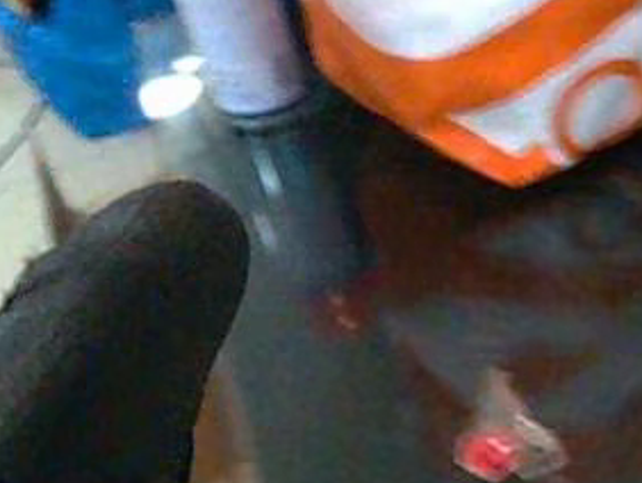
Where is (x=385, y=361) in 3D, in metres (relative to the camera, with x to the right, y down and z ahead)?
(0.027, 0.048, 0.382)

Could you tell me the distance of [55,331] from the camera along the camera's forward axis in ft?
0.240

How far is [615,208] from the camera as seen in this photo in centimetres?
40.9

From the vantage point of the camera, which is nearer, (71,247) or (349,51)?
(71,247)

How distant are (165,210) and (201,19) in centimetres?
43.8

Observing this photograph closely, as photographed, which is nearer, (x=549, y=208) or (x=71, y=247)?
(x=71, y=247)

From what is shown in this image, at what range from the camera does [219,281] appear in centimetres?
9.5

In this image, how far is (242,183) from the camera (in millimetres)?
508

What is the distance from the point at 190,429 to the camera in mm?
89

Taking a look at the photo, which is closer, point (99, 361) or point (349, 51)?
point (99, 361)

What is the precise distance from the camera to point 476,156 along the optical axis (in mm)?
424

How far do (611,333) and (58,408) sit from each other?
0.319 meters

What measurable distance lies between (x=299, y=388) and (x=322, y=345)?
23mm

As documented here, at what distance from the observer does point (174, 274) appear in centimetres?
8.6

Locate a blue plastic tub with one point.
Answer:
[96, 46]

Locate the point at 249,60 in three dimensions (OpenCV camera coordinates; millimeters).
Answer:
(-39, -100, 521)

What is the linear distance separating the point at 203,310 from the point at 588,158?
1.245ft

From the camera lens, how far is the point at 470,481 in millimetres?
328
